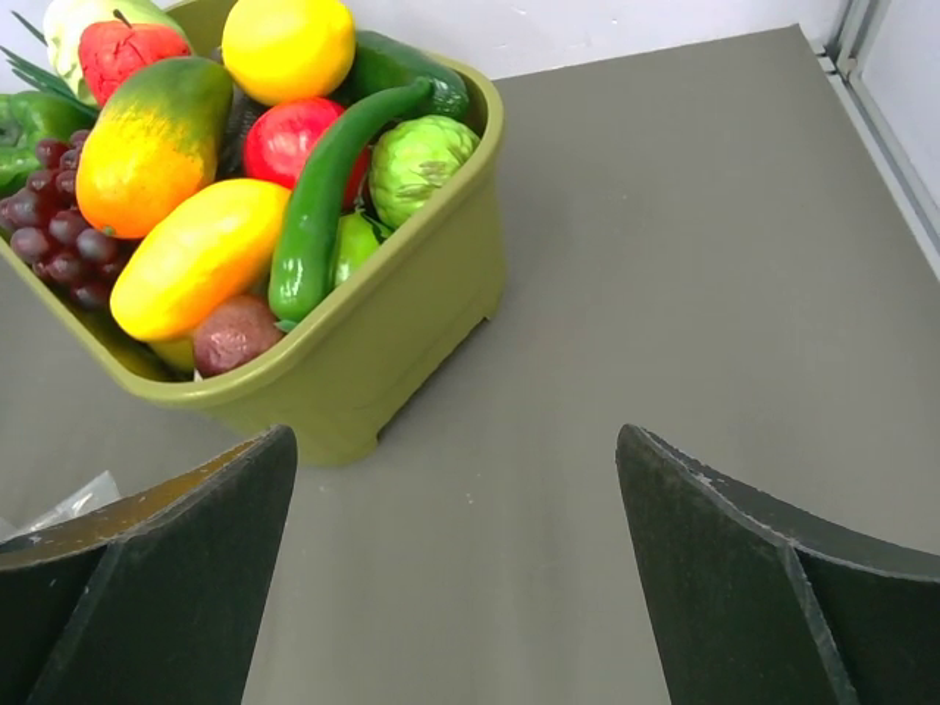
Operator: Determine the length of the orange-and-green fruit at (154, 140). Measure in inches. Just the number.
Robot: 4.3
